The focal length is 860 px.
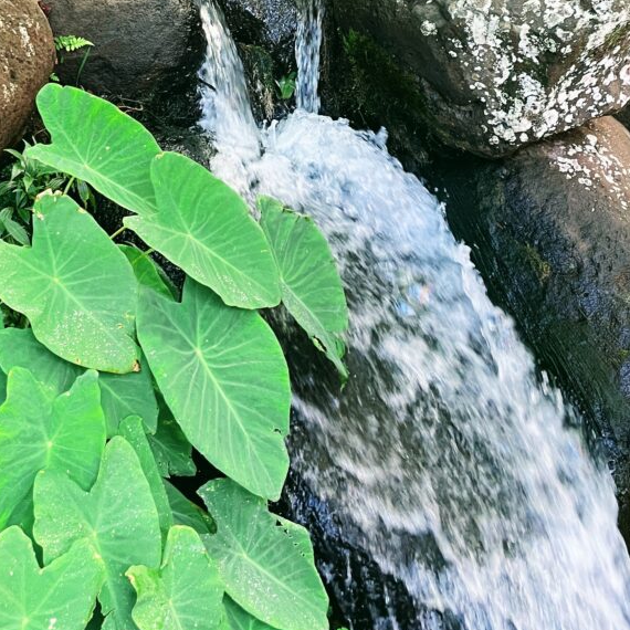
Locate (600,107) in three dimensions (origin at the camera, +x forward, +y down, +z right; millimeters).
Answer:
(3011, -720, 984)

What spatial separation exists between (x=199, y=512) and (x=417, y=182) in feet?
5.95

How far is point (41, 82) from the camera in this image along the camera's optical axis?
2.60m

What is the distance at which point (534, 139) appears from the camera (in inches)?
119

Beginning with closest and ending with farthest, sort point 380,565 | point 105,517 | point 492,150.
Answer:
point 105,517
point 380,565
point 492,150

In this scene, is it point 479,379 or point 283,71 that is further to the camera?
point 283,71

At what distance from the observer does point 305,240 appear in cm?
231

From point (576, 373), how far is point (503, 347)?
254 millimetres

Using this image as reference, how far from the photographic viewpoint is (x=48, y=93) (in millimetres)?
1900

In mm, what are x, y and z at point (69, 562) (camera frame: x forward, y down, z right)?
(1585, 456, -456)

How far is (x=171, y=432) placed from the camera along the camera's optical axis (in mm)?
2041

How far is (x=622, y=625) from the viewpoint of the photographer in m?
2.70

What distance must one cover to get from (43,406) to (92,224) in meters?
0.41

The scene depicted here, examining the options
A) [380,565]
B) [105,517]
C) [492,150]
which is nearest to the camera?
[105,517]

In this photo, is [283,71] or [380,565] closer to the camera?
[380,565]

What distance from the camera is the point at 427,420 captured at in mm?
2801

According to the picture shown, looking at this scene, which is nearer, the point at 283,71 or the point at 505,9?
the point at 505,9

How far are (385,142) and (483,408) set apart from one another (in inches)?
45.7

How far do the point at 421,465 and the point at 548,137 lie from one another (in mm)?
1251

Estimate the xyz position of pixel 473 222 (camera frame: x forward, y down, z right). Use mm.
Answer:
(3195, -343, 580)

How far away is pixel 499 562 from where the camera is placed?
8.64 ft

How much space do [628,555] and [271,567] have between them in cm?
144

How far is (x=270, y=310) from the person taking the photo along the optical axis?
9.35 ft
